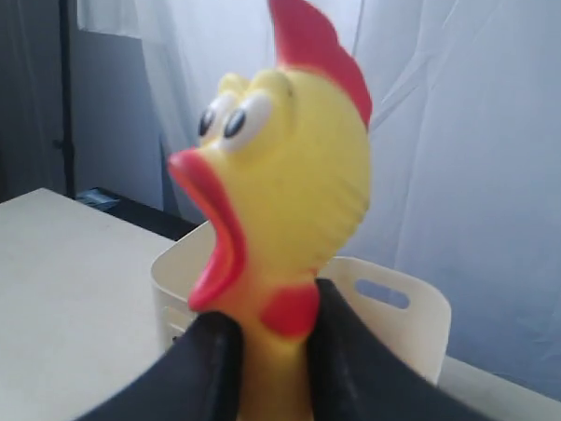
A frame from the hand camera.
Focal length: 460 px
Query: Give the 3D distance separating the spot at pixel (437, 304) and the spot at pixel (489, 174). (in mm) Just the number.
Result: 233
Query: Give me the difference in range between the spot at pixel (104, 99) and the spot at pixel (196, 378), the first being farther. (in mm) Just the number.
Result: 1226
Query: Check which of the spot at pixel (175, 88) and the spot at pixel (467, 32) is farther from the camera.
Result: spot at pixel (175, 88)
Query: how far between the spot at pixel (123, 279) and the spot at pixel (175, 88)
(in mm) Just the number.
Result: 467
